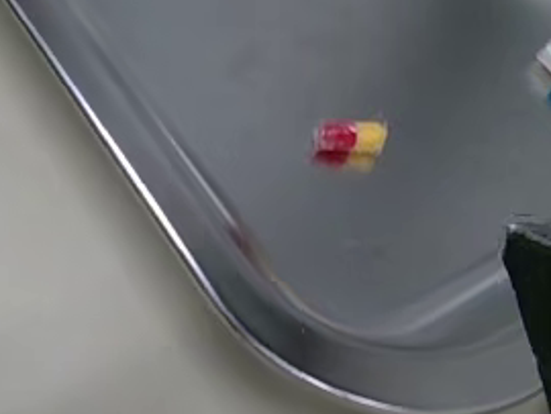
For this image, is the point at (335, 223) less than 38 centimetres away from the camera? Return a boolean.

True

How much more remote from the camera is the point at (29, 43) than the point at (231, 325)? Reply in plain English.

5.4 centimetres.

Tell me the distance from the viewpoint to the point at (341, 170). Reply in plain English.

It's 20.5 centimetres away.

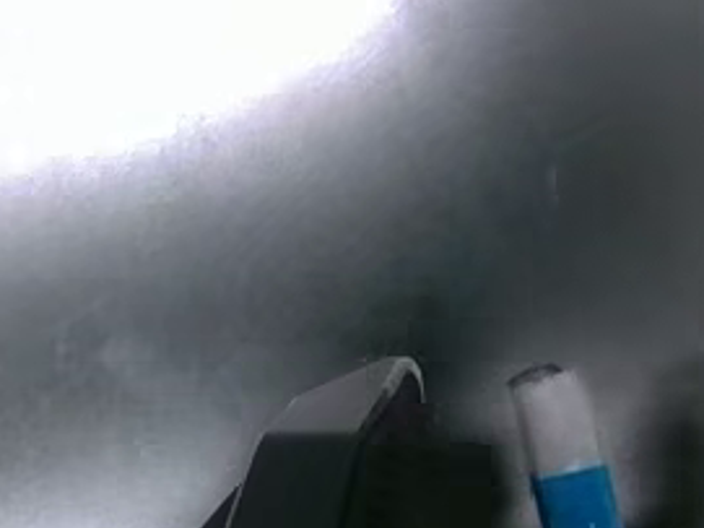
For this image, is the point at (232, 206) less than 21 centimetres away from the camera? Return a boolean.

True

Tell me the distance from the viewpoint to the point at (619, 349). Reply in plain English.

It's 10.8 centimetres away.

